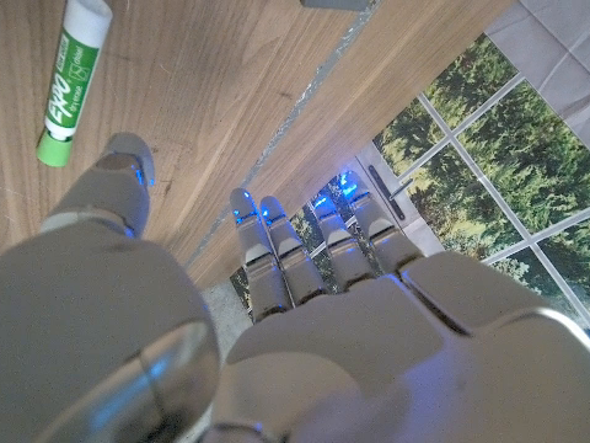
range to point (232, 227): 0.569 m
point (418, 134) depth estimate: 0.490 m
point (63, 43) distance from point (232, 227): 0.418 m
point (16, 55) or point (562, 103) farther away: point (562, 103)
